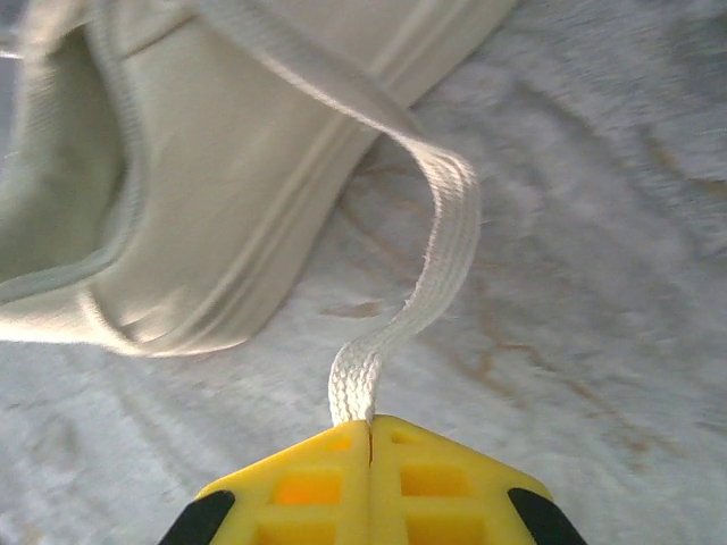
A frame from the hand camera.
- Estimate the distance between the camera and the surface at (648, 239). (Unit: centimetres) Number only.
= 13.5
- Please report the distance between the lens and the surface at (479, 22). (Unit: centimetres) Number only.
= 14.5
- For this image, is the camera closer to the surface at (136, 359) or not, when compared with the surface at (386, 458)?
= no
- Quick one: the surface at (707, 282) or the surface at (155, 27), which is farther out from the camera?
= surface at (707, 282)
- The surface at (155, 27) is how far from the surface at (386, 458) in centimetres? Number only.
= 10.0
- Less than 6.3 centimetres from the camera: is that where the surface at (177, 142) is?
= no
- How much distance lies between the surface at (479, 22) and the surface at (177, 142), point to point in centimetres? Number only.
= 10.6
